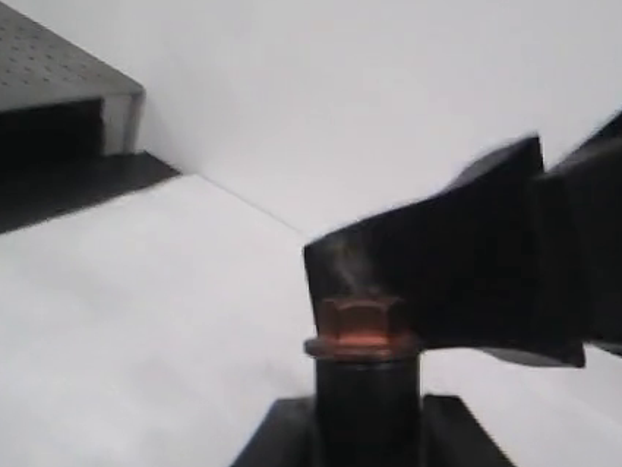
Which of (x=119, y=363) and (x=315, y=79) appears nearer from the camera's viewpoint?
(x=119, y=363)

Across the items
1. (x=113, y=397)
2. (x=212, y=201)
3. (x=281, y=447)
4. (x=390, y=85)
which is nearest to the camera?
(x=281, y=447)

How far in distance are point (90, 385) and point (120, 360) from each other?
0.120ft

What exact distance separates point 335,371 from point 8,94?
713mm

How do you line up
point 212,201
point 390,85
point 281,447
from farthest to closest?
point 212,201 > point 390,85 > point 281,447

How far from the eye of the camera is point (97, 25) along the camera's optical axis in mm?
851

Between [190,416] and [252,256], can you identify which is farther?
[252,256]

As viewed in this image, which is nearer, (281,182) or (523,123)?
(523,123)

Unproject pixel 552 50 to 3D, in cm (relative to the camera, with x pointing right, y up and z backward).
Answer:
(19.6, 14.9, -58.1)

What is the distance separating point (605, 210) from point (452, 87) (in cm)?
53.2

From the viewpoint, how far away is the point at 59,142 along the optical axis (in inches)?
30.09

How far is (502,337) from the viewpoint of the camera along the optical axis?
0.135m

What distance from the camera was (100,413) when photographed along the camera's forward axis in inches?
20.04

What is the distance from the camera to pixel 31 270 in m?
0.629

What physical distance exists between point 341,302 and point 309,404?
0.016 meters

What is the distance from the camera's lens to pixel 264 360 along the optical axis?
611 mm

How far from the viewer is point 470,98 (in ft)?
2.070

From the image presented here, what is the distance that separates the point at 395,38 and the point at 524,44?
0.118 metres

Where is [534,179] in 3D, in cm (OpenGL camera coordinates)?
(4.0, 1.0, -12.7)

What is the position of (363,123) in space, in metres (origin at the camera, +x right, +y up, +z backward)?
(0.051, 0.106, -0.697)

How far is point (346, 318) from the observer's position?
0.111m

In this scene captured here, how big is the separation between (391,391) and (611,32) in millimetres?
529

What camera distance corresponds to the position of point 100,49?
860 millimetres
